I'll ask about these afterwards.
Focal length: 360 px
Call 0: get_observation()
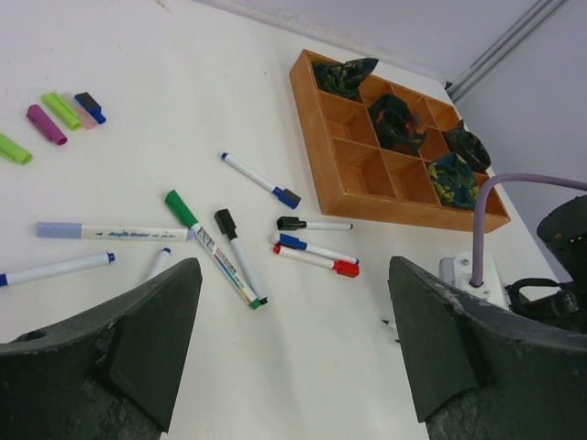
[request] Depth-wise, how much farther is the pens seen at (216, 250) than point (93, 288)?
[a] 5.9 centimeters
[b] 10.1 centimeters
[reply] [a] 5.9 centimeters
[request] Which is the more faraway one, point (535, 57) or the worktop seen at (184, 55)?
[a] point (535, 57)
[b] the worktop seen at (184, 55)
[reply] [a] point (535, 57)
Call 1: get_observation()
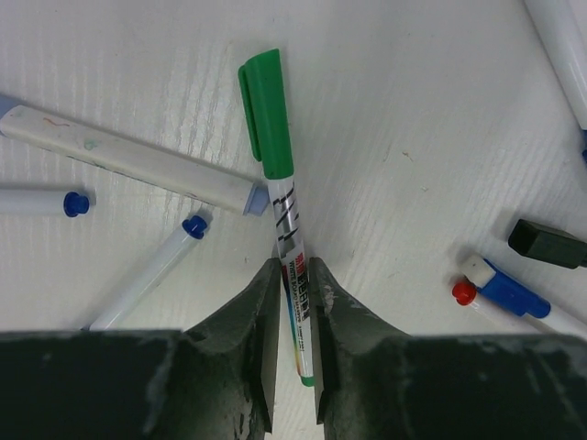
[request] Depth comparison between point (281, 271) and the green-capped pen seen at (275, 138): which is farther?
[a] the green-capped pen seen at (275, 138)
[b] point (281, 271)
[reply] [b] point (281, 271)
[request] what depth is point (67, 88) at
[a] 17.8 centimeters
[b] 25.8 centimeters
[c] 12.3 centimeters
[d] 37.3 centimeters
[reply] [c] 12.3 centimeters
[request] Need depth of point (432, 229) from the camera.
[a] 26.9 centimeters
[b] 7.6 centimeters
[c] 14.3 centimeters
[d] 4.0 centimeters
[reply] [c] 14.3 centimeters
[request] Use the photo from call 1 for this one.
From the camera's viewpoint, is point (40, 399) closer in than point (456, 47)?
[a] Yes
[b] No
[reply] [a] Yes
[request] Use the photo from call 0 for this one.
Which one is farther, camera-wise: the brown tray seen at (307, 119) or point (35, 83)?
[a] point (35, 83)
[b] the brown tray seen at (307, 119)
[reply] [b] the brown tray seen at (307, 119)
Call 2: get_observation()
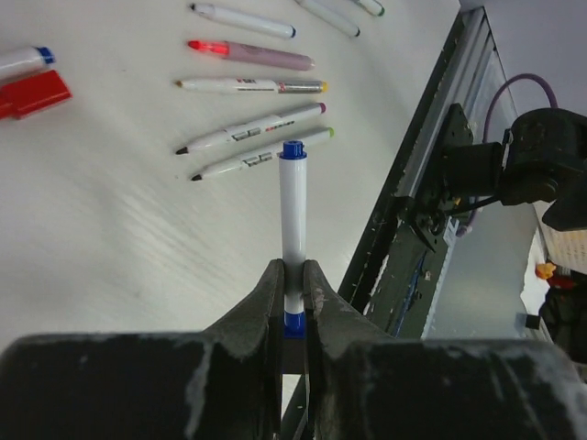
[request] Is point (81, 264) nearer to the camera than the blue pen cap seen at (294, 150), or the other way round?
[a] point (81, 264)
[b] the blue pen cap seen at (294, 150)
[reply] [b] the blue pen cap seen at (294, 150)
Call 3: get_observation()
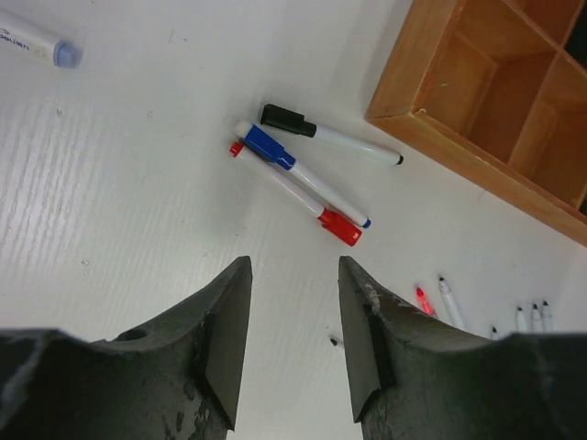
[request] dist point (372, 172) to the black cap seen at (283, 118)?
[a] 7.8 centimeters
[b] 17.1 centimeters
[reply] [a] 7.8 centimeters
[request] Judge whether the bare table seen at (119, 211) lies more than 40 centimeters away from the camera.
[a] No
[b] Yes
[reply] [a] No
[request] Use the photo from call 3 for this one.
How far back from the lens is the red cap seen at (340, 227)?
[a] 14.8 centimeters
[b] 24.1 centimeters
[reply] [b] 24.1 centimeters
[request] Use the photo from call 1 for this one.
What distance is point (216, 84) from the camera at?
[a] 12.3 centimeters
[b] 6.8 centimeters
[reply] [a] 12.3 centimeters
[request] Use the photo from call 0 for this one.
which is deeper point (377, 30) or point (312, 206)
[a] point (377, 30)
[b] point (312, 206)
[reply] [a] point (377, 30)
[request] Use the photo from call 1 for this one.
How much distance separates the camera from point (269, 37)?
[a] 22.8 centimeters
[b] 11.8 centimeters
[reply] [b] 11.8 centimeters
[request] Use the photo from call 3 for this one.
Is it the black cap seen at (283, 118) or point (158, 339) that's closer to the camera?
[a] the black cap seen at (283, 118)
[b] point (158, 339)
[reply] [b] point (158, 339)
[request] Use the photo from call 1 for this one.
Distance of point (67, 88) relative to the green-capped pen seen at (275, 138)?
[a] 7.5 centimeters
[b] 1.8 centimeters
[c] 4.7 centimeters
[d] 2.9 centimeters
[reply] [a] 7.5 centimeters
